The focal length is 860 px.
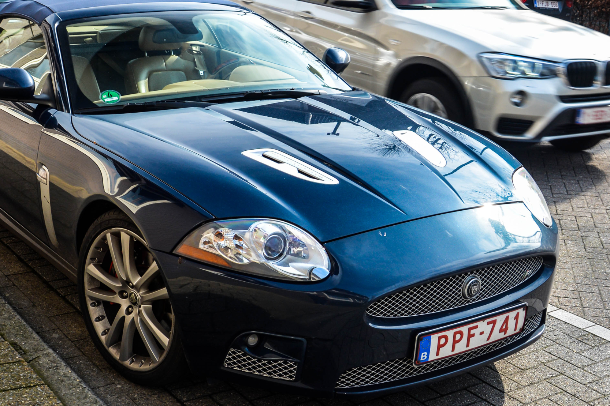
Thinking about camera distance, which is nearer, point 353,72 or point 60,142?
point 60,142

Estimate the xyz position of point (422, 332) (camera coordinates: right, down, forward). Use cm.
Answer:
(42, 47, 310)

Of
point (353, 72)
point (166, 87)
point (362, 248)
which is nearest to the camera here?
point (362, 248)

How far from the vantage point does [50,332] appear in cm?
405

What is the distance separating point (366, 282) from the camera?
301 centimetres

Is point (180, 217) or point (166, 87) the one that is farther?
point (166, 87)

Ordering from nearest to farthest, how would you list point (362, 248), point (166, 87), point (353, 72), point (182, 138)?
1. point (362, 248)
2. point (182, 138)
3. point (166, 87)
4. point (353, 72)

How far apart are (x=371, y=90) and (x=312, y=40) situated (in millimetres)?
971

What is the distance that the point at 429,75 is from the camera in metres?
7.18

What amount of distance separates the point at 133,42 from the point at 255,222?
5.61ft

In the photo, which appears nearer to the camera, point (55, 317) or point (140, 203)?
point (140, 203)

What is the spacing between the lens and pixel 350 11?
7909mm

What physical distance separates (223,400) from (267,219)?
0.85 metres

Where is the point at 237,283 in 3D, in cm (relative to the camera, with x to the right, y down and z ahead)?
(-24, 28, 304)

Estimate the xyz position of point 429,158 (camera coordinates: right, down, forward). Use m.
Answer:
(0.54, -0.19, 3.74)

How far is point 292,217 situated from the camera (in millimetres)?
3136

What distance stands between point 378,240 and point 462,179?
67 cm

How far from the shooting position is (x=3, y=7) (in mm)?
5087

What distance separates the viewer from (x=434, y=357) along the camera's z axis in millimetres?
3170

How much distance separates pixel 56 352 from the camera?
383 cm

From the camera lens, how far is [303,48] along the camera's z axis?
515cm

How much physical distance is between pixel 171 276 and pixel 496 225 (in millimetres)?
1293

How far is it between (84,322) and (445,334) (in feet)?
5.64
